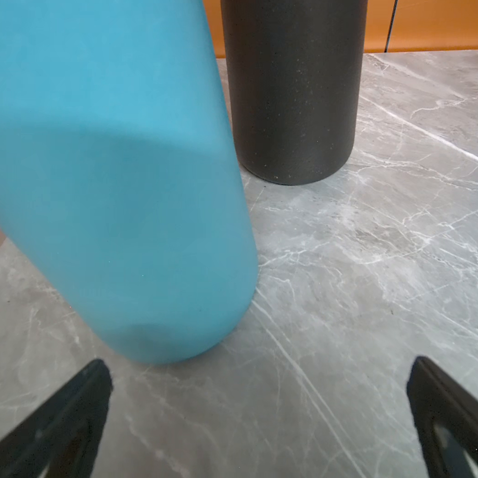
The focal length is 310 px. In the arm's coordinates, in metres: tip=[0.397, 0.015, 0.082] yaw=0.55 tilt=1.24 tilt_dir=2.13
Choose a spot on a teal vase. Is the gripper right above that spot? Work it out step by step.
Teal vase: pixel (79, 134)
Where the gripper would land: (269, 422)
Error right in the image ≈ -0.039 m
Error up in the image ≈ 0.030 m
Image right, in the arm's axes = (cos(yaw), sin(yaw)) = (cos(0.55), sin(0.55)) = (0.853, 0.523)
Image up, in the arm's axes = (-sin(yaw), cos(yaw)) = (-0.523, 0.853)
Move = error right × image right + error up × image up = -0.039 × (0.853, 0.523) + 0.030 × (-0.523, 0.853) = (-0.049, 0.005) m
Target = tip + move = (0.397, 0.015) + (-0.049, 0.005) = (0.348, 0.020) m
Length of the move = √((-0.049)² + 0.005²) = 0.049 m
Lined up (within 0.02 m)? 0.049 ≥ 0.02, so no
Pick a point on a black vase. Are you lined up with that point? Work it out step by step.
Black vase: pixel (294, 54)
Where the gripper would land: (269, 422)
Error right in the image ≈ 0.021 m
Error up in the image ≈ 0.139 m
Image right, in the arm's axes = (cos(yaw), sin(yaw)) = (cos(0.55), sin(0.55)) = (0.853, 0.523)
Image up, in the arm's axes = (-sin(yaw), cos(yaw)) = (-0.523, 0.853)
Move = error right × image right + error up × image up = 0.021 × (0.853, 0.523) + 0.139 × (-0.523, 0.853) = (-0.055, 0.130) m
Target = tip + move = (0.397, 0.015) + (-0.055, 0.130) = (0.342, 0.145) m
Length of the move = √((-0.055)² + 0.130²) = 0.141 m
Lined up (within 0.02 m)? 0.141 ≥ 0.02, so no
